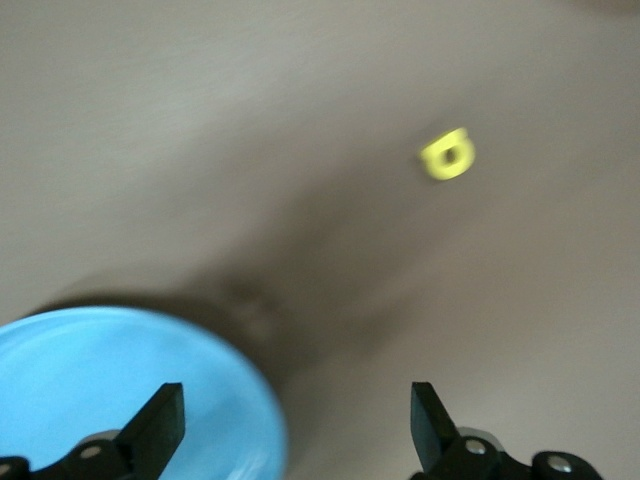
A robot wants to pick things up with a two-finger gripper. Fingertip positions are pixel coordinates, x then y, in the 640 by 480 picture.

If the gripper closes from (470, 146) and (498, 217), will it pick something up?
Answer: No

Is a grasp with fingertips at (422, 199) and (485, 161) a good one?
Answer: No

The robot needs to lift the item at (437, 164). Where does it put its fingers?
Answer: [[421, 108], [469, 199]]

